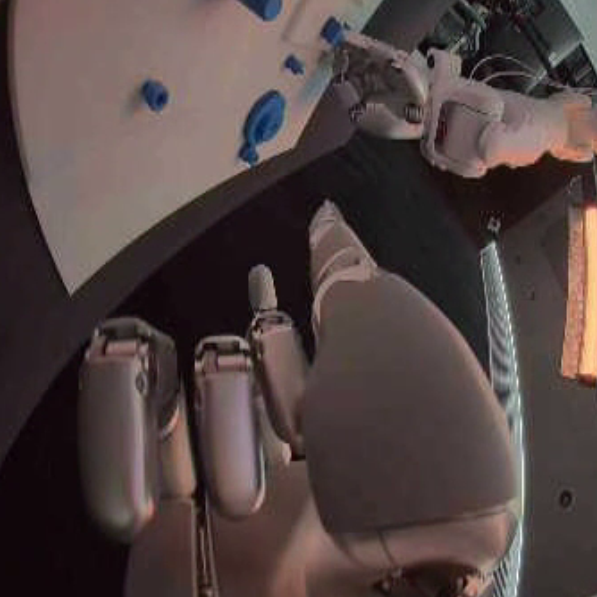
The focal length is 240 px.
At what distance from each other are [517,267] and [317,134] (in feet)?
7.304

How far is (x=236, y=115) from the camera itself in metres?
0.227

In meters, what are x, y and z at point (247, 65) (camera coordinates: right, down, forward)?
(-0.050, -0.168, 0.181)

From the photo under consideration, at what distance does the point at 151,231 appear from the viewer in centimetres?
25.1

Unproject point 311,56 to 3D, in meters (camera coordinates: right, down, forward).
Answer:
(0.009, -0.239, 0.244)

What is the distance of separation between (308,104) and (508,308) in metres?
2.076

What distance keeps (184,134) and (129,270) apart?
0.150 m

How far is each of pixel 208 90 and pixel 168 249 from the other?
196 mm

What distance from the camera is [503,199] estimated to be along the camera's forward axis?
1876 millimetres

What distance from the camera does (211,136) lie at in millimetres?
220

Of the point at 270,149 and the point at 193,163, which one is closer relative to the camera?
the point at 193,163

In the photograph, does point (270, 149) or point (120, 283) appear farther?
point (270, 149)

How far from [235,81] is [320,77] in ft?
0.580

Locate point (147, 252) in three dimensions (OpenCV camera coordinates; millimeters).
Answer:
(-188, -47, 270)

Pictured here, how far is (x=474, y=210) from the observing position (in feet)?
6.730

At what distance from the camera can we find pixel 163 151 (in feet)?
0.576

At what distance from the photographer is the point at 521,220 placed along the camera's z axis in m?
1.823

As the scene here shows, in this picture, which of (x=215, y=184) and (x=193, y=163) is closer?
(x=193, y=163)

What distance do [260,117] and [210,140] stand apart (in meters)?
0.063

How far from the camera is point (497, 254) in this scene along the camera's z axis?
6.309 feet

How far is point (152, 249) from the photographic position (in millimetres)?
276
